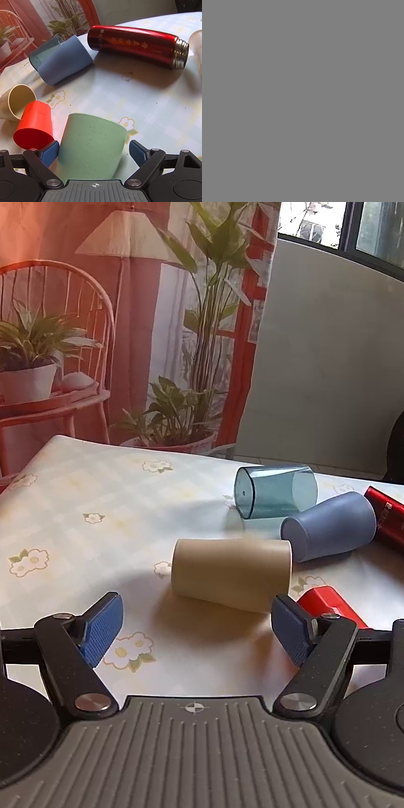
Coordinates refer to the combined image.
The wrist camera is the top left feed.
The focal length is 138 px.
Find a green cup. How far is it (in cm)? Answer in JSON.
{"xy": [91, 145], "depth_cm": 11.5}
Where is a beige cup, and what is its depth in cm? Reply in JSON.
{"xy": [14, 102], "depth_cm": 26.1}
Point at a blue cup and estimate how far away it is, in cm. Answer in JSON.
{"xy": [65, 62], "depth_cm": 25.2}
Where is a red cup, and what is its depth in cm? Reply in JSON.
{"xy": [34, 128], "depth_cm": 17.4}
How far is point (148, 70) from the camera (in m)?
0.23
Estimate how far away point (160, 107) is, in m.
0.19
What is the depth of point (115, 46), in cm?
24.0
